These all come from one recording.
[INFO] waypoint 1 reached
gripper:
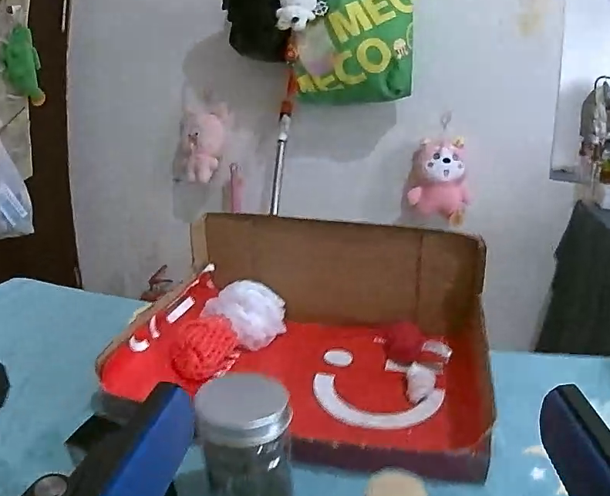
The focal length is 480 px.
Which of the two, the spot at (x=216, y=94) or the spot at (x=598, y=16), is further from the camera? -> the spot at (x=216, y=94)
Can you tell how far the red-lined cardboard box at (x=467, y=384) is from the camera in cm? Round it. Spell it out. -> forty-five centimetres
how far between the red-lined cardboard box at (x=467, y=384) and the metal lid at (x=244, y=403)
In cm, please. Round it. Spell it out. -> twenty-seven centimetres
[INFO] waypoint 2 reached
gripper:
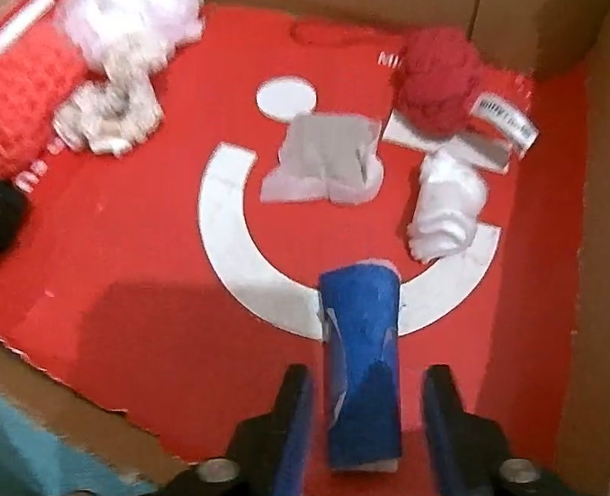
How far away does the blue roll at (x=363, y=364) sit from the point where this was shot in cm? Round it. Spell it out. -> sixteen centimetres
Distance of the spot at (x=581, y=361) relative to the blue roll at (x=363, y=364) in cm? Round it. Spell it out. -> seven centimetres
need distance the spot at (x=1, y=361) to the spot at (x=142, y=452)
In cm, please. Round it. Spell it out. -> seven centimetres
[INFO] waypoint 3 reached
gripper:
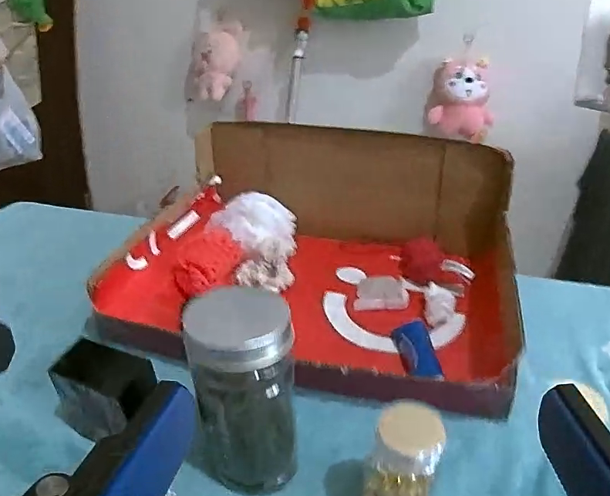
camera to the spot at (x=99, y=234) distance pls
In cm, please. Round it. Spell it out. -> sixty-one centimetres
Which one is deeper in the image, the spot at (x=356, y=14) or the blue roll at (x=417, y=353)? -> the spot at (x=356, y=14)
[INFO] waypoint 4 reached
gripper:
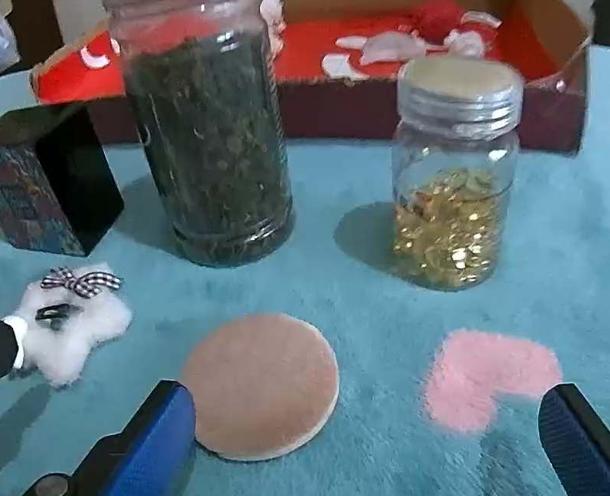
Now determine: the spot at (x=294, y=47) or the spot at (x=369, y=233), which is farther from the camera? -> the spot at (x=294, y=47)
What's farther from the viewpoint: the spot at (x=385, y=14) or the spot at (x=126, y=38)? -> the spot at (x=385, y=14)
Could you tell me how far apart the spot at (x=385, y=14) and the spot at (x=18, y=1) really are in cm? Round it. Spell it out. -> one hundred forty-nine centimetres
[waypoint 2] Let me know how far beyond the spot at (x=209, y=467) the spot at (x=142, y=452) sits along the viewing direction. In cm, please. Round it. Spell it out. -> six centimetres
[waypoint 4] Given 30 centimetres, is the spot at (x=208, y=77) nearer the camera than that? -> yes
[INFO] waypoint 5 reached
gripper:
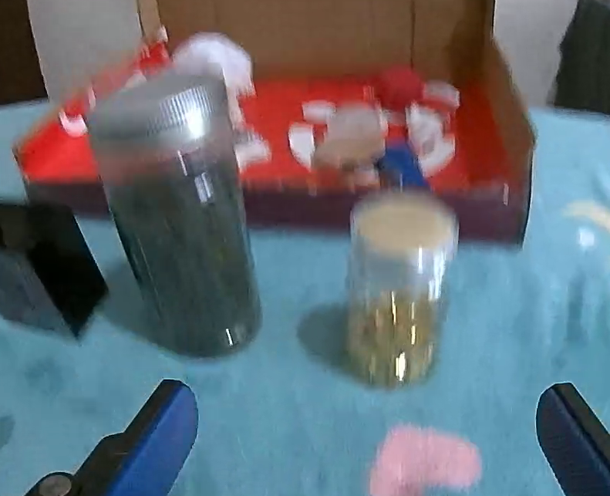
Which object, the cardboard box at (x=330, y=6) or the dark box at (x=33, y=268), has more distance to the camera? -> the cardboard box
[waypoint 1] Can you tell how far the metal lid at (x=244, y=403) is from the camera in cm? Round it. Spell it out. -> twenty-six centimetres
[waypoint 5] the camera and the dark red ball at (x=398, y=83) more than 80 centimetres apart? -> no
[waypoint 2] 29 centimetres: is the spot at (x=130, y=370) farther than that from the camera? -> no
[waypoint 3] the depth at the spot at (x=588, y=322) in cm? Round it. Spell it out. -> forty-two centimetres
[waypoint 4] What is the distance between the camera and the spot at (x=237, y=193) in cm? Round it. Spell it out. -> eighteen centimetres
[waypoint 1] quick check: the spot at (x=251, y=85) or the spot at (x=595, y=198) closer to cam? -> the spot at (x=595, y=198)
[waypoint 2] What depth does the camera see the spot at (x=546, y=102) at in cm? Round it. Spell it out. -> twenty-three centimetres
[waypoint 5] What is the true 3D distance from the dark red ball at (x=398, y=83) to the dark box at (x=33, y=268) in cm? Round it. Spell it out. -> thirty-four centimetres
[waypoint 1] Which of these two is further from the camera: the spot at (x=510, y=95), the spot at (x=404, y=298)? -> the spot at (x=510, y=95)
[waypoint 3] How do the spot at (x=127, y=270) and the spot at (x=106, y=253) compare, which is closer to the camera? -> the spot at (x=127, y=270)
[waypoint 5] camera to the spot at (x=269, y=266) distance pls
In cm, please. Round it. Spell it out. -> twenty-seven centimetres
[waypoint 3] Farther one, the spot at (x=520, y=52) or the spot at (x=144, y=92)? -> the spot at (x=144, y=92)
